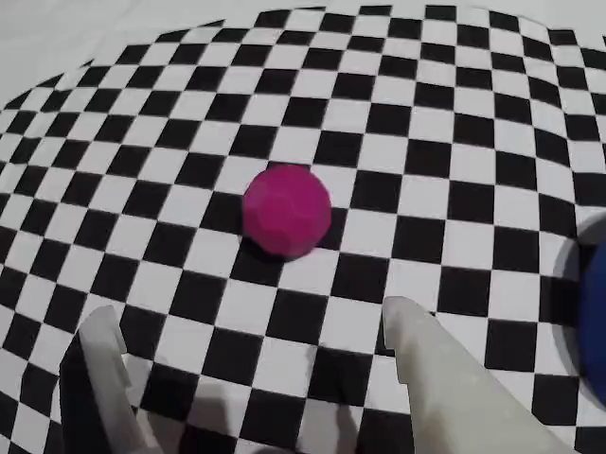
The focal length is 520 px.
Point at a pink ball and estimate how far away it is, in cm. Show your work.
Location: (287, 200)
Edge pixels: (252, 181), (320, 238)
Size in pixels = sqrt((320 - 252)^2 + (238 - 181)^2) = 89 px
Real size: about 3.3 cm
Depth = focal length * real size / size in pixels = 520 * 3.3 / 89 = 19.3 cm
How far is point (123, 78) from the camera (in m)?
0.271
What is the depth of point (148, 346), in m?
0.184
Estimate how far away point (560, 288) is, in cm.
18.7
